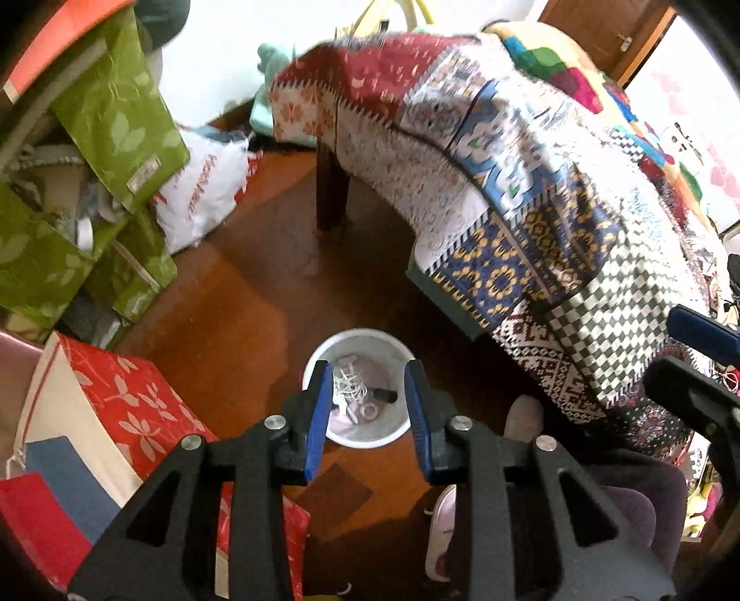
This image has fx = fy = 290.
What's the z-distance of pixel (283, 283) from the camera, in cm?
64.7 cm.
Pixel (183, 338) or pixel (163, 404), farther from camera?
Pixel (183, 338).
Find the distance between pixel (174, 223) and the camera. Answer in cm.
55.5 cm.
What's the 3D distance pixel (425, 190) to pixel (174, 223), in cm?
59.6 cm.
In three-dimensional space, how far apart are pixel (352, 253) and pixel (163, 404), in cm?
55.4 cm.
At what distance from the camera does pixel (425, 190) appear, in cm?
32.2 cm.
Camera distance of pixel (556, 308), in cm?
29.5 cm.
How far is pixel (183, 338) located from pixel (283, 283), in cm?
28.2 cm.
